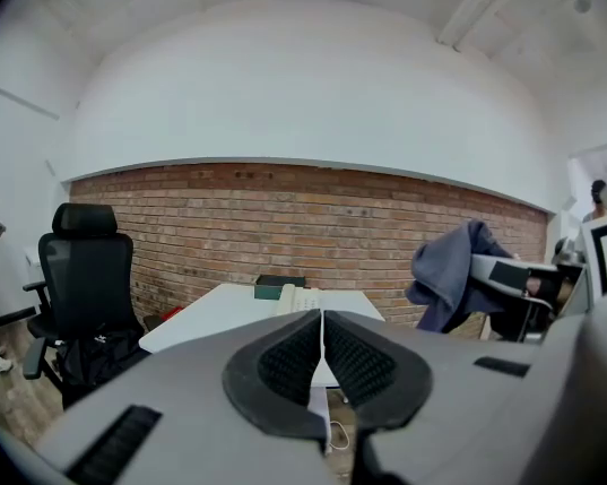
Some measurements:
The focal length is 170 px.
Find out if the telephone seen at (298,300) is farther than 170 centimetres from the camera
1. No
2. Yes
1
Let me know how far beyond the surface at (245,135) the surface at (218,178) sits along the viewing direction.
1. 17 centimetres
2. 8 centimetres
1
What distance separates the surface at (286,183) from the camera?
1. 91 centimetres
2. 143 centimetres
1
What distance separates the telephone seen at (298,300) from the surface at (218,178)?
1. 167 centimetres
2. 81 centimetres
2
Could you check if the surface at (396,166) is closer to the camera than 40 centimetres?
1. No
2. Yes
1
What is the Euclidean distance between the surface at (190,128) and the surface at (286,183)?
1. 126 centimetres
2. 65 centimetres
2
